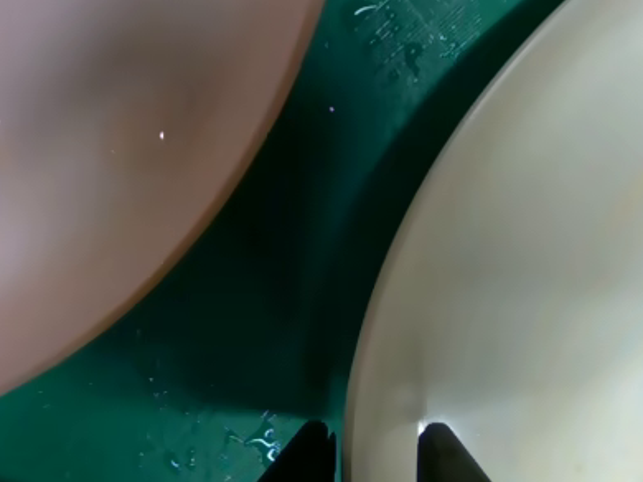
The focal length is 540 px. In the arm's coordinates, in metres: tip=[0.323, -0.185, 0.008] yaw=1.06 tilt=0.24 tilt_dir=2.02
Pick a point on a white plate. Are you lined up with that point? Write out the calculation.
White plate: at (635, 312)
Spot straight below the gripper: (368, 436)
Offset right in the image ≈ 0.053 m
Offset up in the image ≈ 0.020 m
Image right, in the arm's axes = (cos(yaw), sin(yaw)) = (cos(1.06), sin(1.06)) = (0.489, 0.872)
Image up, in the arm's axes = (-sin(yaw), cos(yaw)) = (-0.872, 0.489)
Move = offset right · image right + offset up · image up = 0.053 · (0.489, 0.872) + 0.020 · (-0.872, 0.489) = (0.008, 0.056) m
New position = tip + move = (0.323, -0.185) + (0.008, 0.056) = (0.331, -0.129) m
Length of the move = √(0.008² + 0.056²) = 0.057 m
Lined up (within 0.02 m)? 0.057 ≥ 0.02, so no
